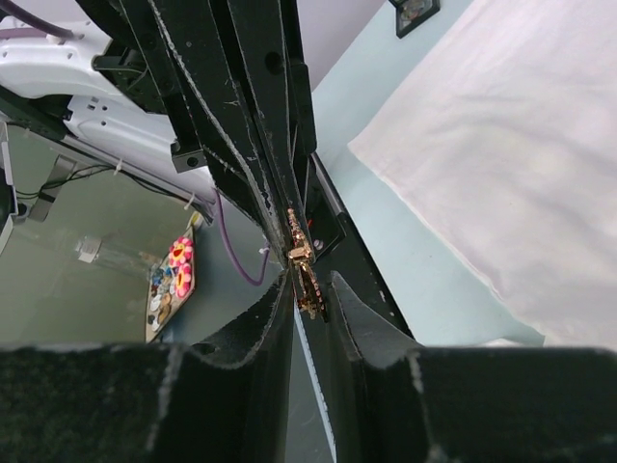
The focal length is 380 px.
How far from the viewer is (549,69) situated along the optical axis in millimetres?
360

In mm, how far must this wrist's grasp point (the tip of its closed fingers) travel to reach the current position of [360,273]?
305

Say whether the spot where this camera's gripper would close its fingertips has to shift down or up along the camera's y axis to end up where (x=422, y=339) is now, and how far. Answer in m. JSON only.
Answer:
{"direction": "down", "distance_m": 0.082}

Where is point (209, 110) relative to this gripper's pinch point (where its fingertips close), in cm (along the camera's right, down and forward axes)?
(-4.0, -6.7, 0.2)

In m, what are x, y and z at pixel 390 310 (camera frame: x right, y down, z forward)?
(0.082, 0.080, 0.395)

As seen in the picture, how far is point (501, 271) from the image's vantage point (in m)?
0.318

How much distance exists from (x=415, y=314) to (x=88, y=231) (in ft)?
2.788

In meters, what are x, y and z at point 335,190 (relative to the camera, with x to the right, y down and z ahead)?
(0.034, -0.064, 0.557)

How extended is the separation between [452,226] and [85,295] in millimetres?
1474

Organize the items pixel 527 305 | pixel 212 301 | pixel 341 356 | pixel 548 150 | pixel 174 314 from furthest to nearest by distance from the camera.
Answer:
pixel 174 314
pixel 212 301
pixel 548 150
pixel 527 305
pixel 341 356

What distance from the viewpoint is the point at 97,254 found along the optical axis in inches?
36.11

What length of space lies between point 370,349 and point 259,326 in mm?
28

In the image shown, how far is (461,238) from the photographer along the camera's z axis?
1.189ft

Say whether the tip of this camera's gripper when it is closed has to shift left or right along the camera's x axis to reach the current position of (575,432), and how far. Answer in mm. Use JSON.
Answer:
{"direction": "right", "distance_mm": 22}

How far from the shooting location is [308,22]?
0.687 meters

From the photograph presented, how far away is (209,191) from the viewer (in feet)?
2.882

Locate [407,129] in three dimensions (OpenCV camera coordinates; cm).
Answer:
(12.1, -13.4, 48.3)

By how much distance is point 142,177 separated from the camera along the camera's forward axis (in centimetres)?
80.2

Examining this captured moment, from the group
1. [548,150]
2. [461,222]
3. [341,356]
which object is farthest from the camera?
[461,222]

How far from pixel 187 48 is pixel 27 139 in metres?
0.718

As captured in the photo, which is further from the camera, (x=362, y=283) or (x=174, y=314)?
(x=174, y=314)

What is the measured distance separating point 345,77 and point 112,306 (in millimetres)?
1308

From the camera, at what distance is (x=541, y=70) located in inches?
14.42

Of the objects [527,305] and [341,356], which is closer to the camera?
[341,356]

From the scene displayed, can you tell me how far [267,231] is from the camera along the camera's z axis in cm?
15.9

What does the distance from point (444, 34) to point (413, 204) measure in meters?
0.253

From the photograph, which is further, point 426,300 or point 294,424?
point 294,424
